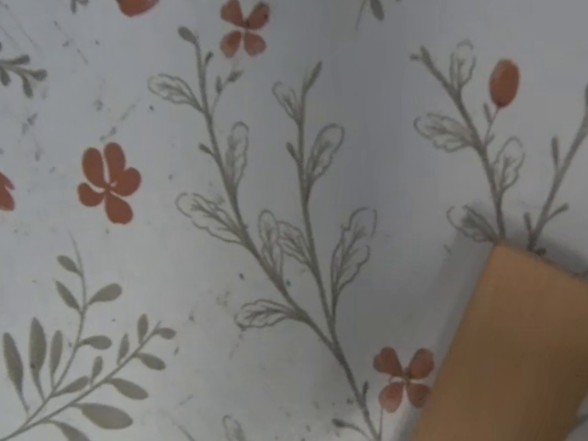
distance from camera to the surface at column 295, row 283? Answer in centimeters. Reply in plain English.
=> Roughly 12.6 centimeters.
Which has more distance from the camera: the surface at column 505, row 59 or the surface at column 93, row 100? Reply in plain English.
=> Farther: the surface at column 93, row 100
The surface at column 107, row 237 — depth? Answer in centimeters. Reply in plain English.
=> Roughly 14.8 centimeters from the viewpoint.
